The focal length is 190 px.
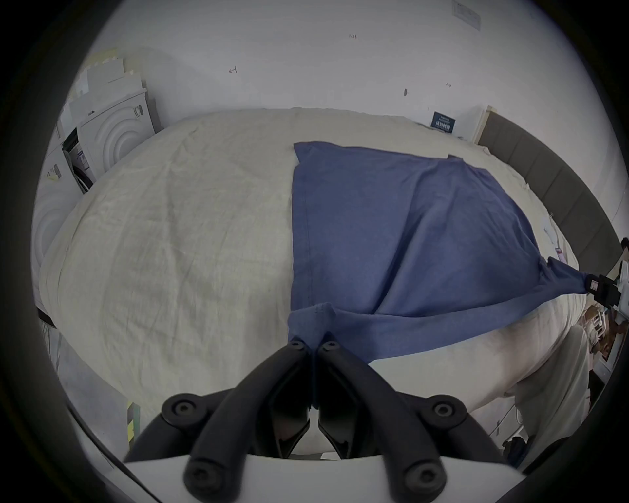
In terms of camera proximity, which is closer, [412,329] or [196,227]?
[412,329]

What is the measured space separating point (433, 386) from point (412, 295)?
0.106m

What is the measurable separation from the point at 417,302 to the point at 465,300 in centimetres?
7.5

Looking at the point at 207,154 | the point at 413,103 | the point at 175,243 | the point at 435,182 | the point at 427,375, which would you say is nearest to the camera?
the point at 427,375

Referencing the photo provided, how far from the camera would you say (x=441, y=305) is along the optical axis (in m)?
0.173

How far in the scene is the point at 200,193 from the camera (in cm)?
27.8

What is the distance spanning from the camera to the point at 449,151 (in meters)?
0.512

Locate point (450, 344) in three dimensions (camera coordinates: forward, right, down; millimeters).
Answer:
(151, 148, 101)

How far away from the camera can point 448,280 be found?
19.7 cm

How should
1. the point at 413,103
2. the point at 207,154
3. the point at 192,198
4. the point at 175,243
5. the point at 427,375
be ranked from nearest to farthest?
1. the point at 427,375
2. the point at 175,243
3. the point at 192,198
4. the point at 207,154
5. the point at 413,103

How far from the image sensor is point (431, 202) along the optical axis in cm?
28.3

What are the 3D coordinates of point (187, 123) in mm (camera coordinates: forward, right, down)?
(674, -681, -684)

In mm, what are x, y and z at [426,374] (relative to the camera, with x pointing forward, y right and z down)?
(141, 113, 125)

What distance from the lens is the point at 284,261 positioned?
20.5cm

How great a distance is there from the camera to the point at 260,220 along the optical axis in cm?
24.1

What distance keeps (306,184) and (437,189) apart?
0.264 m

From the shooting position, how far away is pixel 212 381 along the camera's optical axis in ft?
0.406

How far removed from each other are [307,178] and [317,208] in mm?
78

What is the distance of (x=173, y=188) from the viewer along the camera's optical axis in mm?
289

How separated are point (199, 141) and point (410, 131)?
799 mm

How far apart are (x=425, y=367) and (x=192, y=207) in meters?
0.386

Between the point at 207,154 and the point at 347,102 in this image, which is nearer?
the point at 207,154
